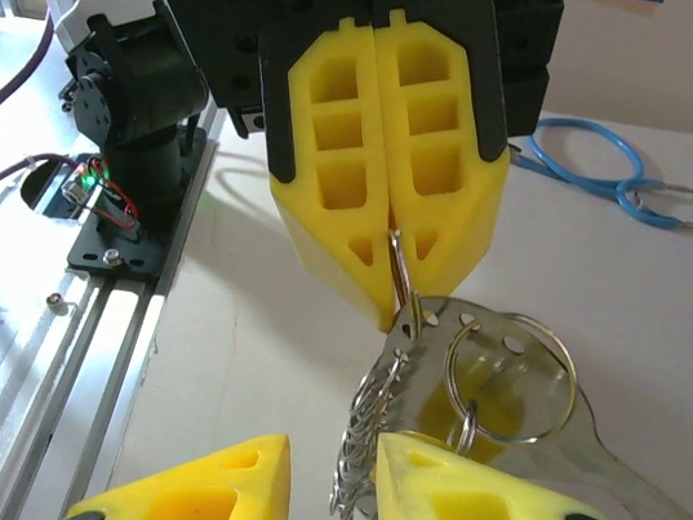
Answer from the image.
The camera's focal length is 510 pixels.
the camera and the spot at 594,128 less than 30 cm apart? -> No.
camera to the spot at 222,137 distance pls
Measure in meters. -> 0.517 m from the camera.
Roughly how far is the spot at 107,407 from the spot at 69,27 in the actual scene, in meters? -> roughly 0.244 m
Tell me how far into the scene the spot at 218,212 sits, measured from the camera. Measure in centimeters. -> That's 44.2 cm.
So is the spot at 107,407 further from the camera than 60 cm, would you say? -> No.
